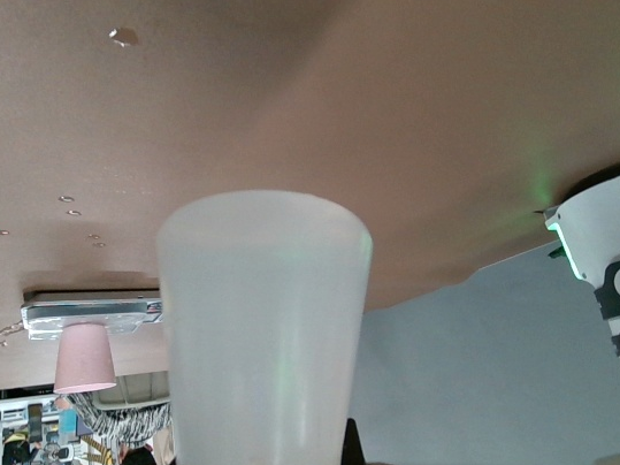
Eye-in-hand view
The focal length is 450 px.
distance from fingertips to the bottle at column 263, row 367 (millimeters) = 68
